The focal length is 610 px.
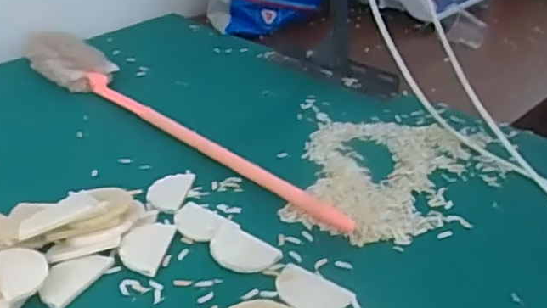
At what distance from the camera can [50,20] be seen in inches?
43.97

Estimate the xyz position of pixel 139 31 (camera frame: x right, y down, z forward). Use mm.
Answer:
(-245, -224, 1108)

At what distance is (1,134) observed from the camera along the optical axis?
2.571 feet

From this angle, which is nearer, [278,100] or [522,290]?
[522,290]

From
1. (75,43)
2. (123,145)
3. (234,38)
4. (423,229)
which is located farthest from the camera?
(234,38)

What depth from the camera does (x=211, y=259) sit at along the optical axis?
0.565m

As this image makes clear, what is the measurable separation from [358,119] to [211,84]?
23.4 cm

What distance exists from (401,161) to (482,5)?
2.496 feet

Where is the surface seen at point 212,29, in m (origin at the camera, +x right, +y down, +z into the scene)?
(-0.112, -0.230, 1.115)

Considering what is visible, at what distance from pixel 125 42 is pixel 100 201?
0.541 m

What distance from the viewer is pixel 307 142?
2.472 ft

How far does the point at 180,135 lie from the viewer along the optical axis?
749 mm

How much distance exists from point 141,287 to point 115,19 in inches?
29.12

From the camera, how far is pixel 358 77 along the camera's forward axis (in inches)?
35.56

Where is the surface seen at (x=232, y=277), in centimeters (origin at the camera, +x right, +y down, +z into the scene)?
(-3.7, 11.1, 54.6)

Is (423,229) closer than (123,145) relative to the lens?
Yes

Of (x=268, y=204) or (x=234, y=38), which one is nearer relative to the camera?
(x=268, y=204)

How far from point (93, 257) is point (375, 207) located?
281mm

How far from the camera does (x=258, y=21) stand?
1.120 metres

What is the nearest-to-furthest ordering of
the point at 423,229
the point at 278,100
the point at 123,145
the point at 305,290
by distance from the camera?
the point at 305,290, the point at 423,229, the point at 123,145, the point at 278,100

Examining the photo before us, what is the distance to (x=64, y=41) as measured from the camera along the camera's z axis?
94.7 centimetres

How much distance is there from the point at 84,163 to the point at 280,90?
0.308 meters

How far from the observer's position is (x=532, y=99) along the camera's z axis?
876 mm
